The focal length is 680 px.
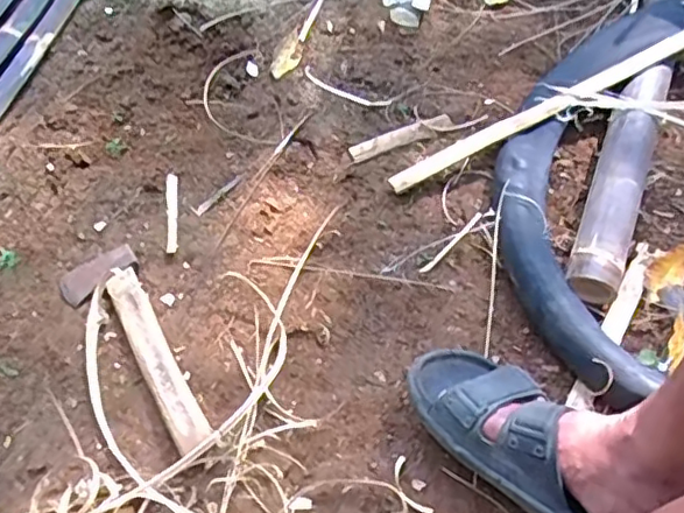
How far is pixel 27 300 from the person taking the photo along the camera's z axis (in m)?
0.79

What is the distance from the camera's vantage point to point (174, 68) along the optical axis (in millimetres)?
984

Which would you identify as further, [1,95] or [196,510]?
[1,95]

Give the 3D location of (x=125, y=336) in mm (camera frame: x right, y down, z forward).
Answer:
(-243, 89, 766)

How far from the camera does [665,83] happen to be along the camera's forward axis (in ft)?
2.92

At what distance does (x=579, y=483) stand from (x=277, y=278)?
15.50 inches

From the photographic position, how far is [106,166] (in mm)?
895

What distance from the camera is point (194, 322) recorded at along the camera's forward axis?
0.78 m

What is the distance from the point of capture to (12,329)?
0.77 m

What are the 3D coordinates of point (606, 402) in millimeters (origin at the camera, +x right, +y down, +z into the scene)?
(274, 151, 707)

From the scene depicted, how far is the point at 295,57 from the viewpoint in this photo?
98.1 centimetres

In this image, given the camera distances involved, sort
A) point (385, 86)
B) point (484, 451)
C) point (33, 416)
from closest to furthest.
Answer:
point (484, 451), point (33, 416), point (385, 86)

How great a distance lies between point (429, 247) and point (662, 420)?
0.35 m

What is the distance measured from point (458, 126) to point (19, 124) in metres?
0.59

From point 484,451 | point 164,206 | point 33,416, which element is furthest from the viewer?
point 164,206

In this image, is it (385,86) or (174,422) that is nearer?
(174,422)

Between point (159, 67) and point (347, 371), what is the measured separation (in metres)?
0.54

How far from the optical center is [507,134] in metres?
0.89

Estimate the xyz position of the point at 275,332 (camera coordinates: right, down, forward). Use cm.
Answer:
(-7.3, 8.4, 75.4)

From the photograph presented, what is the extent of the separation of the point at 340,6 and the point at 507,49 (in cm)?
25.5

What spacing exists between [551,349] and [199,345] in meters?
0.39

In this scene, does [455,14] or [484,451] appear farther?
[455,14]

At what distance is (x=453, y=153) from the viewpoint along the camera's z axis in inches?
34.30
